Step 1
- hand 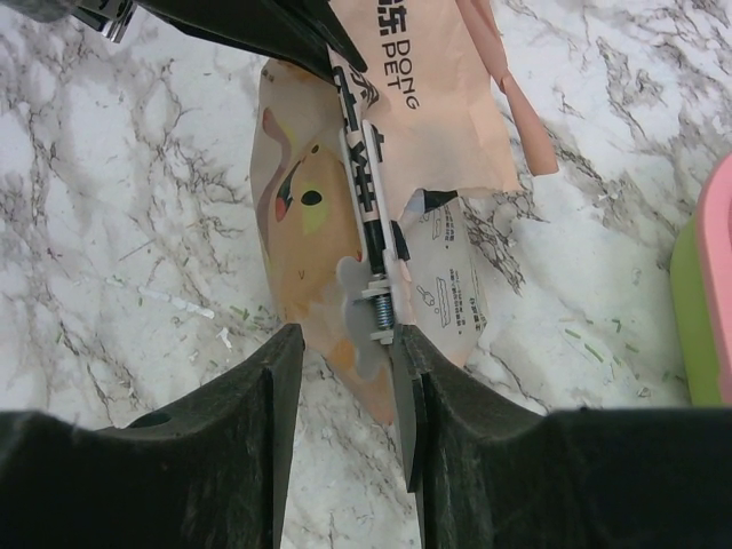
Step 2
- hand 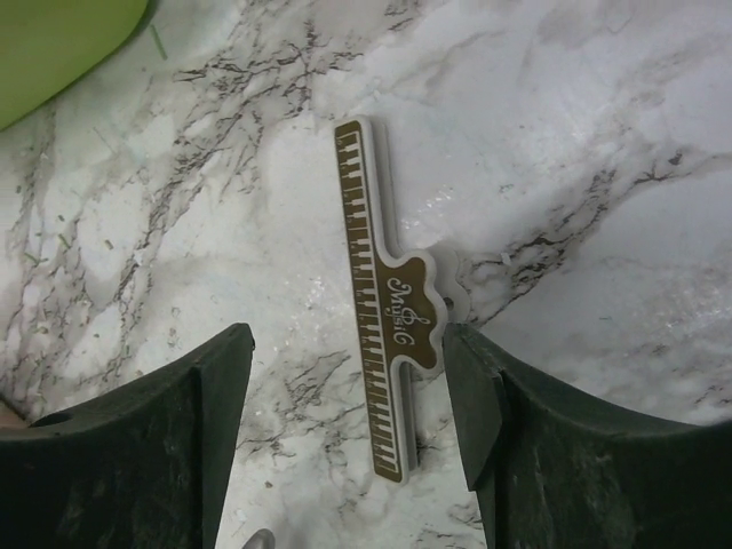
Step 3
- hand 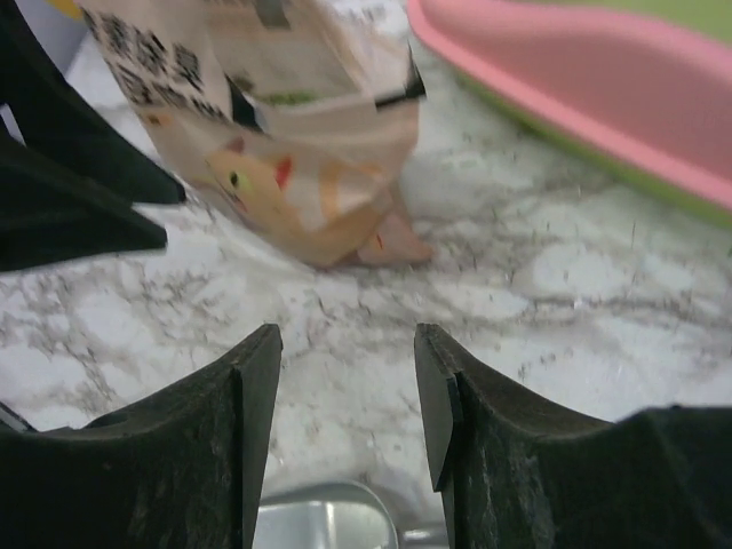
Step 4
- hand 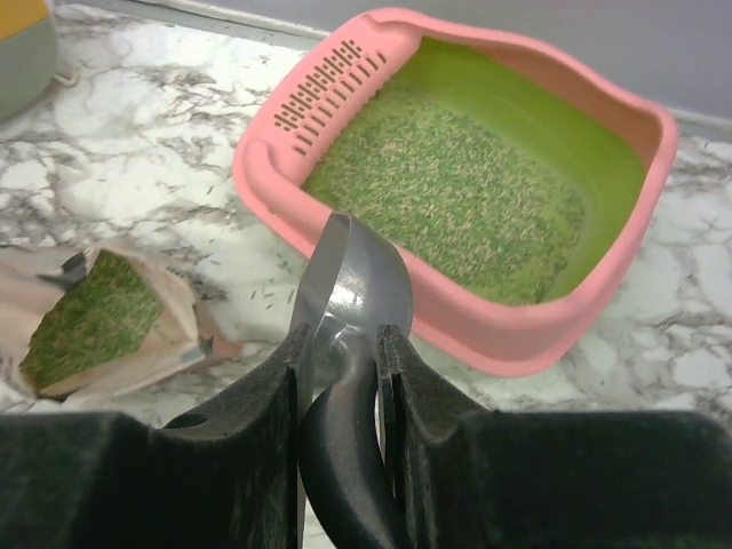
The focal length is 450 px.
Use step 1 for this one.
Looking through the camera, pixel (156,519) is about 5.1 centimeters away.
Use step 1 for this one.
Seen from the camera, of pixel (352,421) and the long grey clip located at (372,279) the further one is pixel (352,421).
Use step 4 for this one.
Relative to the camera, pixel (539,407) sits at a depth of 43.8 centimeters.
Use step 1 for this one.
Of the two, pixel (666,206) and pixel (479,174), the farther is pixel (666,206).
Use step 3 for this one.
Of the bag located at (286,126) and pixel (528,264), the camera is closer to the bag located at (286,126).
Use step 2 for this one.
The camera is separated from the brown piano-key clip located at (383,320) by 17.5 centimeters.
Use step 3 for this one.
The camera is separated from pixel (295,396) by 39.3 centimeters.
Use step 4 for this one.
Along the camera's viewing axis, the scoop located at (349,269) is 16.9 centimeters out.
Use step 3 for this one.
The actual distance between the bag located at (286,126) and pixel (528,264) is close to 21.5 centimeters.
